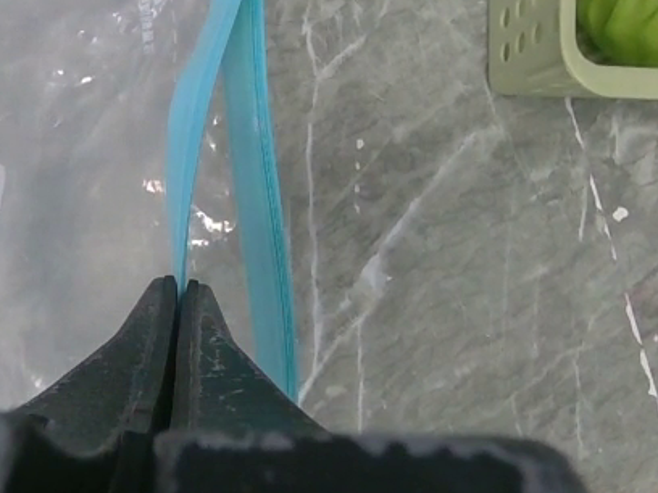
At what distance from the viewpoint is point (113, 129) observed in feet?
0.987

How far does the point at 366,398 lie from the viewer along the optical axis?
12.97 inches

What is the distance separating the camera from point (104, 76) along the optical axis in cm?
29.9

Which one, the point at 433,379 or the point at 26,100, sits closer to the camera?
the point at 26,100

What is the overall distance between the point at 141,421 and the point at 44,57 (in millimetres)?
264

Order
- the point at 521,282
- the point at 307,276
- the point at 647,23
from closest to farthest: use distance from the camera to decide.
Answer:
1. the point at 647,23
2. the point at 307,276
3. the point at 521,282

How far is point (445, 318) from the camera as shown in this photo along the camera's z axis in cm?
33.5

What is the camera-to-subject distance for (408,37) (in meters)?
0.327

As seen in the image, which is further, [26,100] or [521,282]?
[521,282]

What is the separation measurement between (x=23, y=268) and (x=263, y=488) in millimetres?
295

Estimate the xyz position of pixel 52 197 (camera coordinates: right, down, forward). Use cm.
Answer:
(-12.4, -2.2, 29.7)

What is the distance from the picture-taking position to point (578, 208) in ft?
1.136

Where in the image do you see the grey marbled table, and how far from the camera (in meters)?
[500,310], 0.341 meters

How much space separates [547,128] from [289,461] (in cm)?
33.1

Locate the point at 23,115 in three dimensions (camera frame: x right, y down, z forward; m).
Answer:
(-0.137, -0.059, 0.292)

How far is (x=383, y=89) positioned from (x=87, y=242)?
15.2 cm

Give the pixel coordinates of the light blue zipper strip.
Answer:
[244,147]

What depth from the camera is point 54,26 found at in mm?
294

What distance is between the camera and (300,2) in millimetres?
316
